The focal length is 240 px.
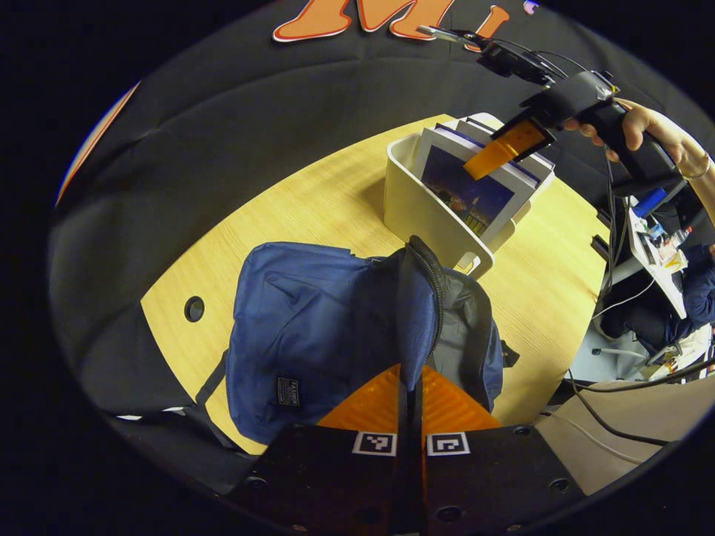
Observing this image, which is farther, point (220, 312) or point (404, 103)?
point (404, 103)

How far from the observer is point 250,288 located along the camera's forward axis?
0.937 ft

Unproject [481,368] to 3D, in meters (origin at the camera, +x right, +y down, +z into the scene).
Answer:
(0.169, 0.164, 0.275)

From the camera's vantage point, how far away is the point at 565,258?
40.5 centimetres

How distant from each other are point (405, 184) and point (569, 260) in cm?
45.7

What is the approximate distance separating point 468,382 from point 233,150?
56.5 cm

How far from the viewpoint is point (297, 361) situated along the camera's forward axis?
0.260 meters

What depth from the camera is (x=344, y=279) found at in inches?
12.25

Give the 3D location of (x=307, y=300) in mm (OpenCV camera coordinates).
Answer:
(-64, 46, 295)

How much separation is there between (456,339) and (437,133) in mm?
328

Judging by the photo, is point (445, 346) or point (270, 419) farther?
point (445, 346)

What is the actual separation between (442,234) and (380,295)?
139 mm

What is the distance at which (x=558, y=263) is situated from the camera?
1.311ft

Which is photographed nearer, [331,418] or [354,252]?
[331,418]

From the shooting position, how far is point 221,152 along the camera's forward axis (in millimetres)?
310

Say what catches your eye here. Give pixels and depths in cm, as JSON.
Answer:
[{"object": "blue schoolbag", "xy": [322, 327], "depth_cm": 28.2}]

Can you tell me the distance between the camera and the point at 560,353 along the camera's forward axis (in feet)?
1.027

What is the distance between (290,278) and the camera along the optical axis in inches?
11.80
